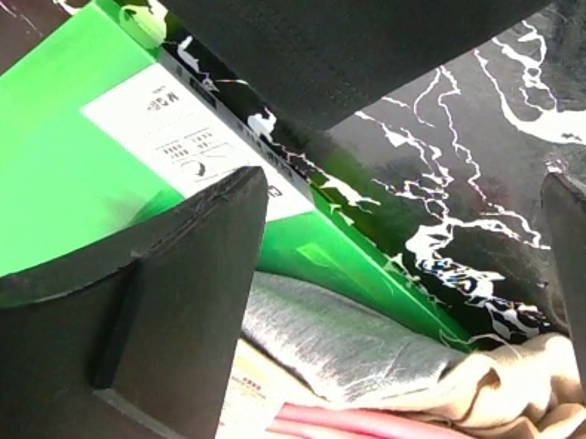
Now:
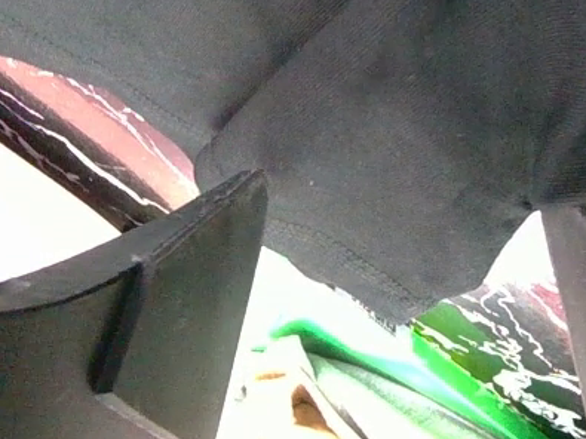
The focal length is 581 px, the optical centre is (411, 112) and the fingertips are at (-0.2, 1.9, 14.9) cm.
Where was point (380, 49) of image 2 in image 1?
out of view
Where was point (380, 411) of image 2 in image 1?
[268, 304]
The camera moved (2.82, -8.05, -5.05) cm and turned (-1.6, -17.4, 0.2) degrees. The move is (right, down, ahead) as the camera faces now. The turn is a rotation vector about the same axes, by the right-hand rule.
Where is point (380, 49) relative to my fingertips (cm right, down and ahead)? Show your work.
Same point in image 1: out of view, so can't triangulate
Depth by eye: about 13.4 cm
Right of the camera = (x - centre x) * depth / focal length = (380 - 411) * 13.4 / 581 = -0.7 cm
Down from the camera = (y - centre y) * depth / focal length = (49 - 112) * 13.4 / 581 = -1.5 cm
From the fingertips = (right, down, depth) - fingertips = (-0.7, -1.5, 13.4) - (-0.2, 1.9, 14.9) = (-0.5, -3.4, -1.5) cm
Would closing now pinch that exact spot? no
